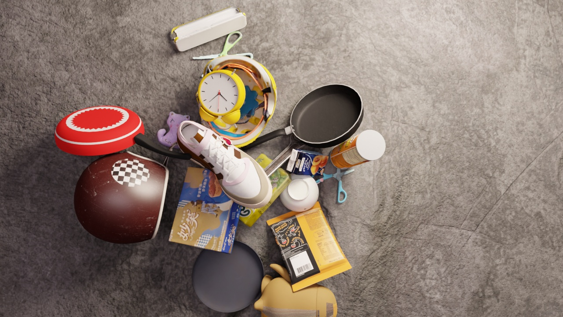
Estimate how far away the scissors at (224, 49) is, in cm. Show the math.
Opposite edges: (192, 57), (253, 56)
Physical size across the line of sight ≈ 17.5 cm
Size in the image = √((253 − 192)² + (57 − 56)²) = 61 px
Focal length ≈ 400 px
Depth = focal length × physical size ÷ size in the image = 400 × 17.5 ÷ 61 = 114.8 cm
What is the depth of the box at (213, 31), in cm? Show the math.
Opposite edges: (173, 41), (245, 14)
Physical size across the line of sight ≈ 21.6 cm
Size in the image = √((245 − 173)² + (41 − 14)²) = 77 px
Depth = focal length × physical size ÷ size in the image = 400 × 21.6 ÷ 77 = 112.2 cm
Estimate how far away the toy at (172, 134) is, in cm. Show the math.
Opposite edges: (181, 114), (163, 145)
Physical size across the line of sight ≈ 9.9 cm
Size in the image = √((181 − 163)² + (145 − 114)²) = 36 px
Depth = focal length × physical size ÷ size in the image = 400 × 9.9 ÷ 36 = 110.0 cm
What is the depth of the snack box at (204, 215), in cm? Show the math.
Opposite edges: (209, 170), (191, 246)
Physical size across the line of sight ≈ 20.5 cm
Size in the image = √((209 − 191)² + (246 − 170)²) = 78 px
Depth = focal length × physical size ÷ size in the image = 400 × 20.5 ÷ 78 = 105.1 cm
